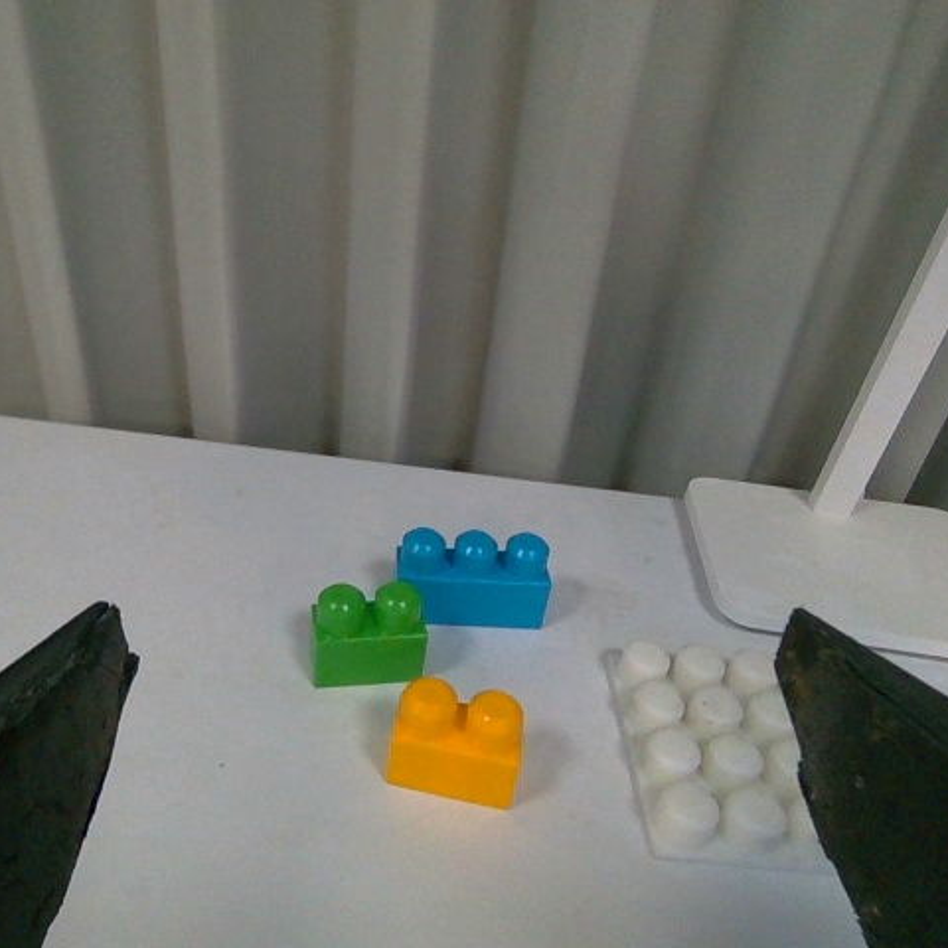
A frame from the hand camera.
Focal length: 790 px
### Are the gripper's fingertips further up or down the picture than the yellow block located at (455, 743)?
up

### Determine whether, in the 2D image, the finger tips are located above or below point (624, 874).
above

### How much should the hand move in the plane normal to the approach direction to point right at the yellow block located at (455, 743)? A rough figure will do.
right 32 millimetres, down 234 millimetres

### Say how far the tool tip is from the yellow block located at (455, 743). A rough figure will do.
about 303 millimetres

